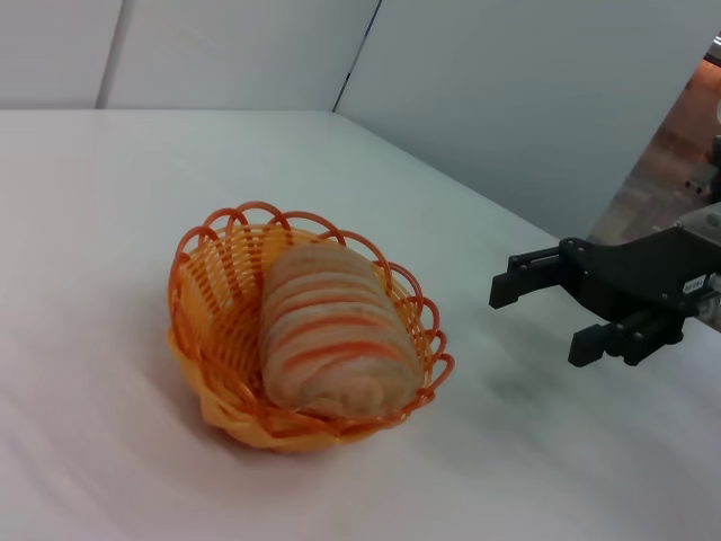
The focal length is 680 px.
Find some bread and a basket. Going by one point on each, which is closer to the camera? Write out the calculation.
Bread: pixel (339, 357), depth ≈ 27.9 cm
Basket: pixel (221, 264), depth ≈ 33.6 cm
Comparison: 27.9 < 33.6
Answer: bread
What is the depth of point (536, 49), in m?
0.804
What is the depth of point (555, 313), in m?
0.590
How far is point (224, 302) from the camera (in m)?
0.334
